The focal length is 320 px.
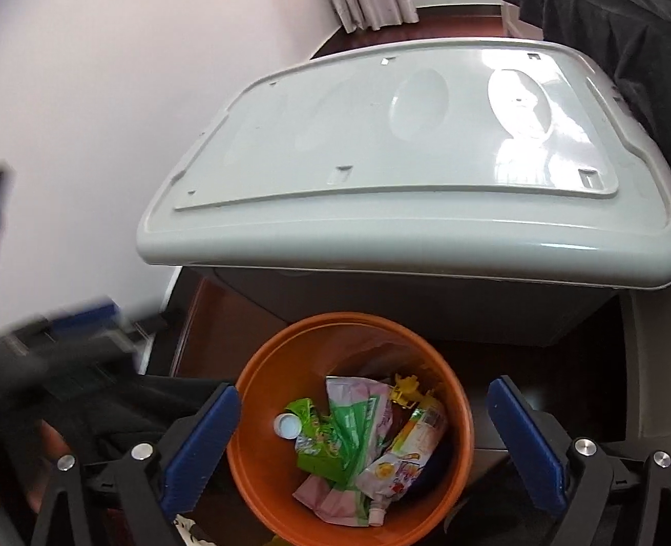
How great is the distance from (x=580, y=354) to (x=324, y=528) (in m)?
0.46

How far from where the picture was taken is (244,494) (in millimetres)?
240

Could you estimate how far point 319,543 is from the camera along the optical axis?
0.20 m

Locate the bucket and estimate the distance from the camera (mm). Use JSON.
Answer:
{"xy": [259, 403], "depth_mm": 326}

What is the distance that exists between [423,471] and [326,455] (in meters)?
0.12

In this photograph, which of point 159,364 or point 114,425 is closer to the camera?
point 114,425

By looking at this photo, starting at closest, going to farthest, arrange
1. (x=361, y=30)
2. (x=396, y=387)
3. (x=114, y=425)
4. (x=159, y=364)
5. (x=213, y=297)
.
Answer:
(x=114, y=425) < (x=396, y=387) < (x=159, y=364) < (x=213, y=297) < (x=361, y=30)

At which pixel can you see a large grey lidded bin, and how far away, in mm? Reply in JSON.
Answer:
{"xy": [413, 157], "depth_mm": 267}

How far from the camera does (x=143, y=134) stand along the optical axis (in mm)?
618

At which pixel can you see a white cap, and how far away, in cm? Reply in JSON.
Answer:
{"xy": [287, 425], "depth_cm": 34.4}

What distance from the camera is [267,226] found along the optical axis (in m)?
0.28

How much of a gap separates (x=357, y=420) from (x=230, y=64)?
42.37 inches

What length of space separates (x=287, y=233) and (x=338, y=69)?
35.5cm

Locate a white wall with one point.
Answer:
(105, 121)

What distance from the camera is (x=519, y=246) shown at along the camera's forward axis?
0.600 feet

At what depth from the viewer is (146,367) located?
0.64 m

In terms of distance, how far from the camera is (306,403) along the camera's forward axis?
1.200 ft

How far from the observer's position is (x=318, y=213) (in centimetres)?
27.1

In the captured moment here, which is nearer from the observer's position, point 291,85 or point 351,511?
point 351,511

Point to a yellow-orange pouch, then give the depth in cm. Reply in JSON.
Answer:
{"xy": [413, 449], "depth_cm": 29.1}

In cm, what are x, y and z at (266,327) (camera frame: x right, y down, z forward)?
(-15.3, 11.9, 68.0)

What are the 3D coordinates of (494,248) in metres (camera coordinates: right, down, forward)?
(0.104, -0.017, 0.190)
